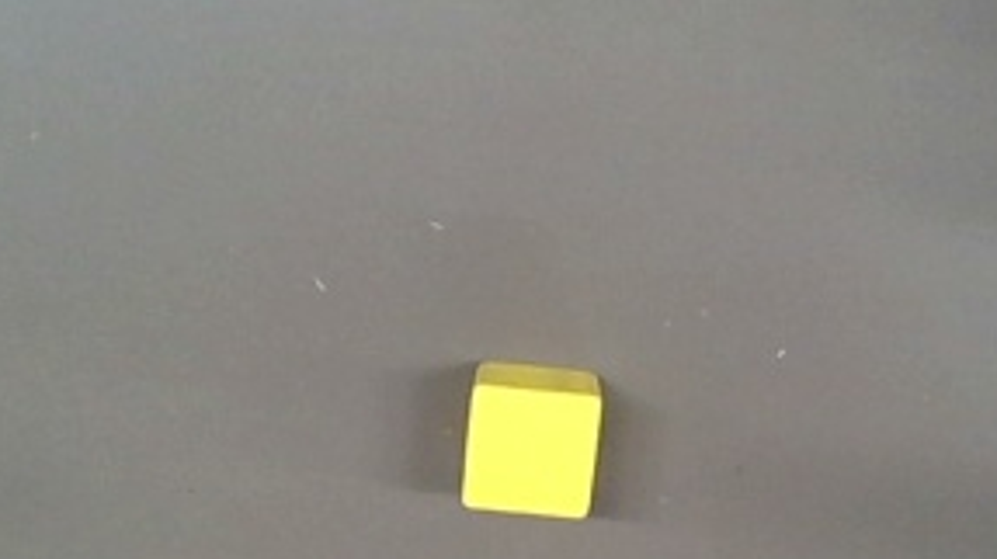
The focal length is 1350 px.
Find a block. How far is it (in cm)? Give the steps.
Location: (536, 446)
Edges: (463, 434), (598, 447)
Size in the image = sqrt((598 - 463)^2 + (447 - 434)^2) = 136 px
Real size ≈ 5.2 cm
Distance = focal length * real size / size in the image = 1350 * 5.2 / 136 = 51.6 cm
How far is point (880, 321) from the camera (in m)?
0.559
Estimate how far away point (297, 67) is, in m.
0.542
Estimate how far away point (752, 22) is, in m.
0.537
